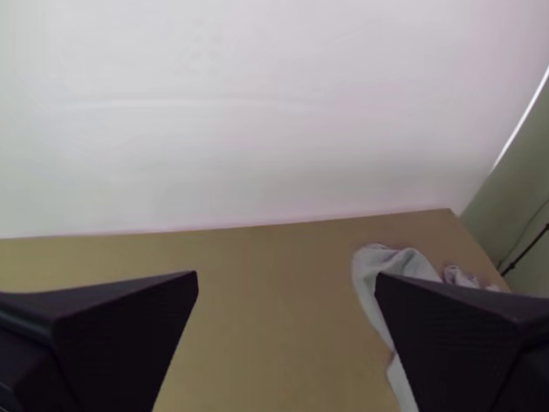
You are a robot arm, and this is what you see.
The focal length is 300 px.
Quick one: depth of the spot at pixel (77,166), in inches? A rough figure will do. In this image, the depth of the spot at pixel (77,166) is roughly 15 inches.
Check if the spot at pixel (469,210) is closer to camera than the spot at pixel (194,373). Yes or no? no
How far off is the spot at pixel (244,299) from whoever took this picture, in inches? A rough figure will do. Looking through the camera, the spot at pixel (244,299) is about 18 inches away.
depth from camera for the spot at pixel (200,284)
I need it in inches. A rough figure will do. The distance between the lens and the spot at pixel (200,284) is 18 inches.
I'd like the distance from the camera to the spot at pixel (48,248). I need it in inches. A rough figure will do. Measured from the camera, the spot at pixel (48,248) is 16 inches away.
